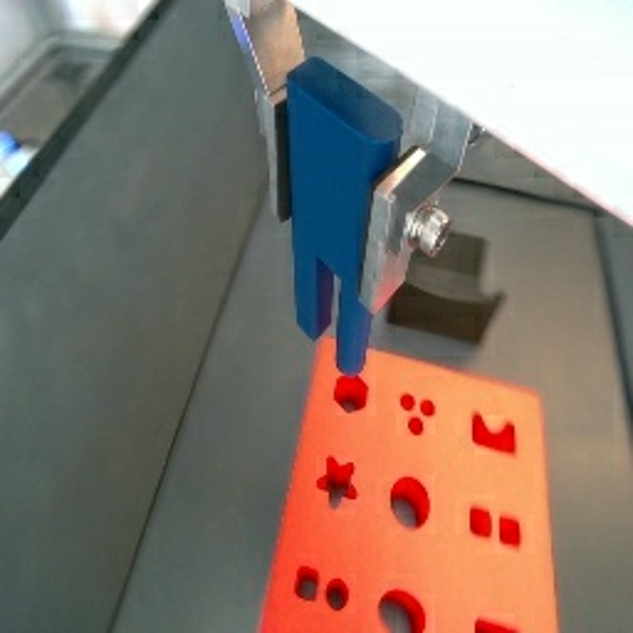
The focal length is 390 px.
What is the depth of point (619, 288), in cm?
50.3
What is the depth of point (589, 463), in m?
0.41
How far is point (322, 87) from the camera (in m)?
0.12
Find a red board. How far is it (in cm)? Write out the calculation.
Pixel: (421, 488)
Endpoints: (290, 485), (545, 485)
Size in the image = 545 − 290 = 255 px
True size ≈ 23.3 cm
Distance = focal length × true size ÷ size in the image = 390 × 23.3 ÷ 255 = 35.6 cm
